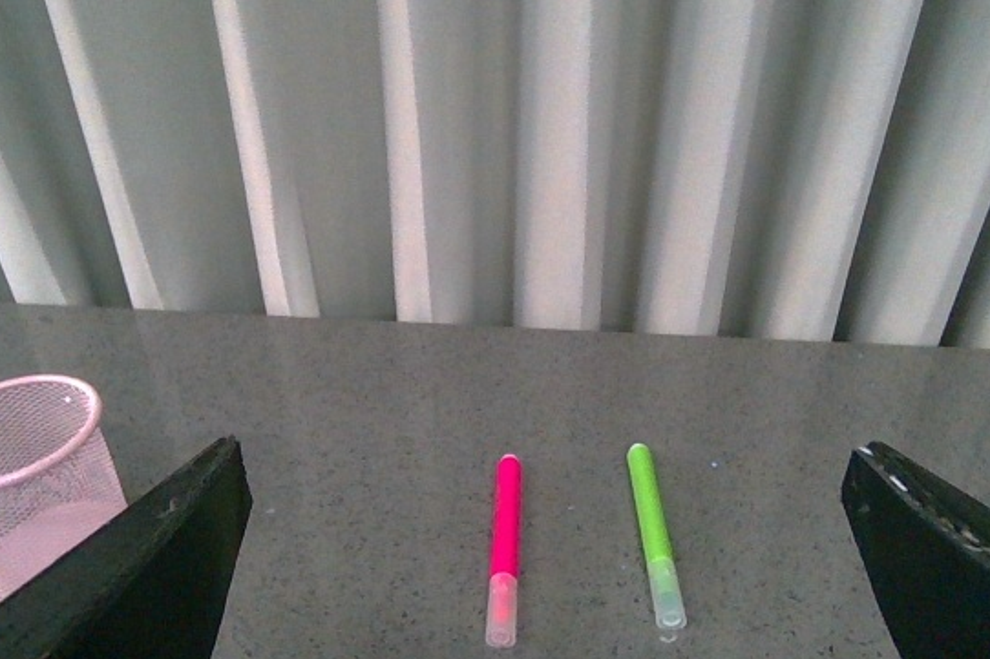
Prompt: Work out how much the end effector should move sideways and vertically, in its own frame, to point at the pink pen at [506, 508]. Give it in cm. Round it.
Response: Right by 1 cm; down by 27 cm.

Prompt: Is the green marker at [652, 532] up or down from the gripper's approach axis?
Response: Down.

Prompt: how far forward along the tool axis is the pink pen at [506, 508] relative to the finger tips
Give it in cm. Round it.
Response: Around 25 cm.

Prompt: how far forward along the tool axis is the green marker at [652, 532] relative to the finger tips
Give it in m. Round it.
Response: Around 0.23 m.

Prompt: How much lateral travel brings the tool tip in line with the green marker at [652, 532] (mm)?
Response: Right by 97 mm.

